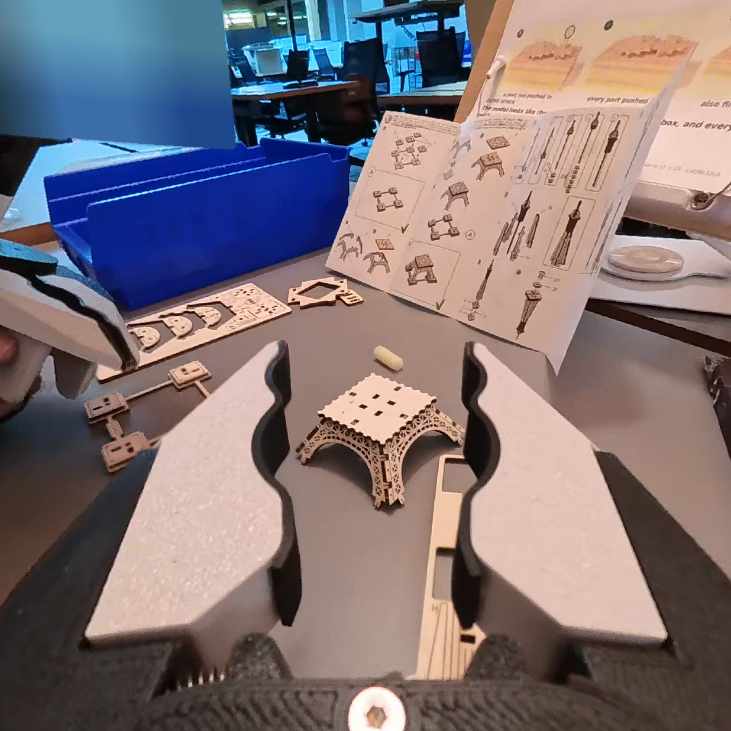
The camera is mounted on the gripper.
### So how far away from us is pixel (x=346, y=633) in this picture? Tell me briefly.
About 18.4 cm.

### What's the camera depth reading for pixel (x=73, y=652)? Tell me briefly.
Roughly 5.8 cm.

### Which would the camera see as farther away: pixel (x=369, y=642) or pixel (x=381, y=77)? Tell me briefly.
It would be pixel (x=381, y=77).

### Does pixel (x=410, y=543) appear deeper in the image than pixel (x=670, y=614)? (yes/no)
Yes

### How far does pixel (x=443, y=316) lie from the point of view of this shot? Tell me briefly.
Pixel (x=443, y=316) sits about 40.6 cm away.

